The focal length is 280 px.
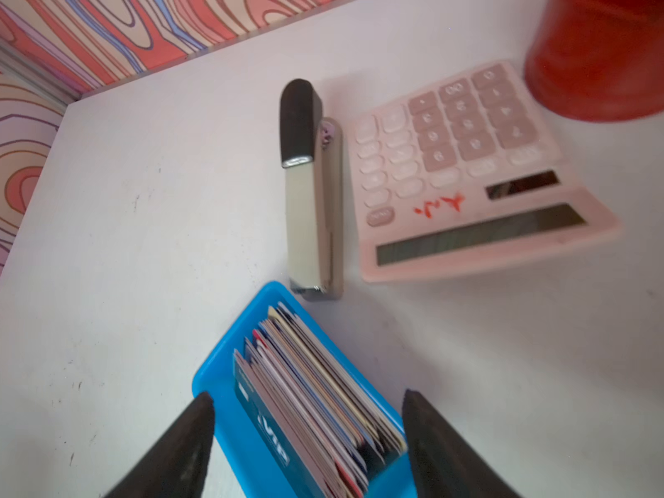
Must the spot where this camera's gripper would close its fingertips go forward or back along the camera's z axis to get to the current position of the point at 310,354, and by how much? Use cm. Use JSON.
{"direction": "forward", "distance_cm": 7.0}

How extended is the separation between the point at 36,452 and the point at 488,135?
1.676 ft

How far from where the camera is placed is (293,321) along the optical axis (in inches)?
6.92

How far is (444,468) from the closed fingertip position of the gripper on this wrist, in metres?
0.044

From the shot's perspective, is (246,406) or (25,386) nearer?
(246,406)

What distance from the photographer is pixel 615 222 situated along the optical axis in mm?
137

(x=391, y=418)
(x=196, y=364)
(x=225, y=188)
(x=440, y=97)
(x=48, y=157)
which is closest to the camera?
(x=391, y=418)

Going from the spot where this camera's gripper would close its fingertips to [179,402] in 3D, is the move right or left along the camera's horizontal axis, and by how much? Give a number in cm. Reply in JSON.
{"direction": "left", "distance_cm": 12.3}

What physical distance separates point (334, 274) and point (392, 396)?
82 millimetres

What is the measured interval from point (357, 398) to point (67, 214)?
49.1 cm

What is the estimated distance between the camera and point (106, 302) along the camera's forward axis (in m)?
0.298

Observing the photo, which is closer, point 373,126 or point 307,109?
point 307,109

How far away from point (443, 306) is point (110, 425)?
1.044 feet

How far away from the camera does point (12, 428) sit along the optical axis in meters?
0.295

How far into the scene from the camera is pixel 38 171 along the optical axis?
1.577ft

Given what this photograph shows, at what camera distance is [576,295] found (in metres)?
0.167

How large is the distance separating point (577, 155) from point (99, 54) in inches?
25.09

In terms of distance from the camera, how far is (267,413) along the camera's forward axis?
0.527ft

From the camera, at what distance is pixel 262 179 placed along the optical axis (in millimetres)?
268

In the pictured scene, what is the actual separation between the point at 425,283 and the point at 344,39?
0.792ft

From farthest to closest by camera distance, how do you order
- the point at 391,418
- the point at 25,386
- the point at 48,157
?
the point at 48,157, the point at 25,386, the point at 391,418

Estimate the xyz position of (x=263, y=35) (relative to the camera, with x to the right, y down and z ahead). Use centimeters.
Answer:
(-8.6, -24.5, 33.2)

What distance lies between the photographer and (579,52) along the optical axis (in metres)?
0.162

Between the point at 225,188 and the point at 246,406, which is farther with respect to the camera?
the point at 225,188

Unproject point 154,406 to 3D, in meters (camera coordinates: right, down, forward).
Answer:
(-0.163, 0.134, 0.238)

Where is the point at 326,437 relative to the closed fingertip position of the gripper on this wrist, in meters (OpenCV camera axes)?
(0.007, 0.044, 0.055)

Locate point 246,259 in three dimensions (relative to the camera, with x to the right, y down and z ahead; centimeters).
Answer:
(-8.0, 0.9, 24.8)
